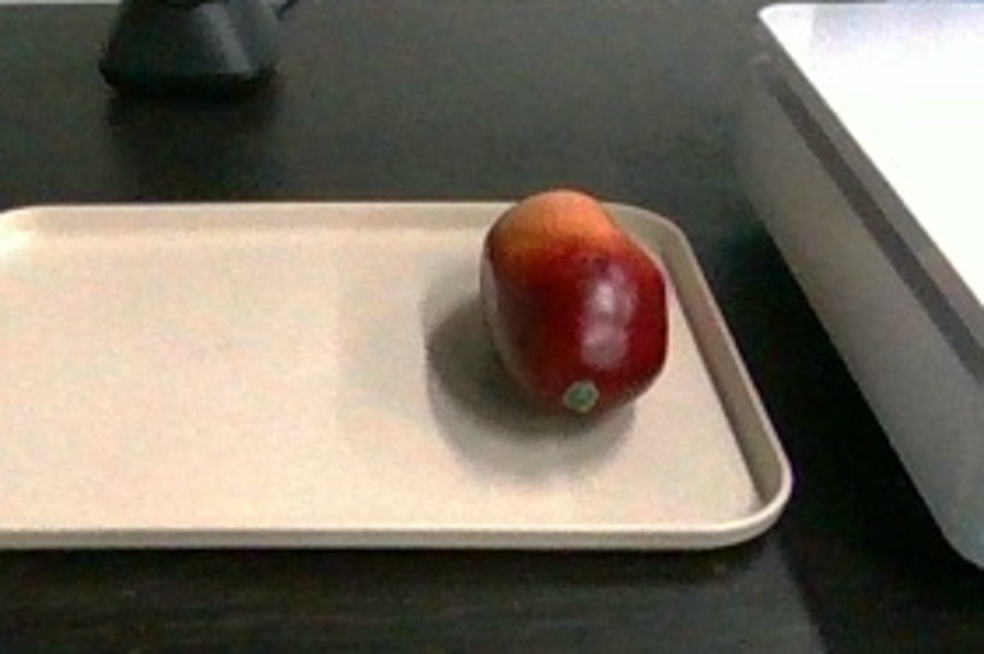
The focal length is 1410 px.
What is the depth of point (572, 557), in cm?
43.0
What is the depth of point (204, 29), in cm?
74.9
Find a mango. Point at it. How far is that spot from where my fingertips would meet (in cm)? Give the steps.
Where the fingertips would meet: at (446, 643), depth ≈ 10.0 cm
Mango: at (576, 299), depth ≈ 46.3 cm
Ahead = object depth − fingertip depth = 46.3 − 10.0 = 36.3 cm
Right of the fingertips ≈ 7.4 cm
Down from the fingertips ≈ -3.1 cm
Distance = √(ahead² + right² + down²) = √(36.3² + 7.4² + (-3.1)²) = 37.2 cm
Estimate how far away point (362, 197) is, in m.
0.65
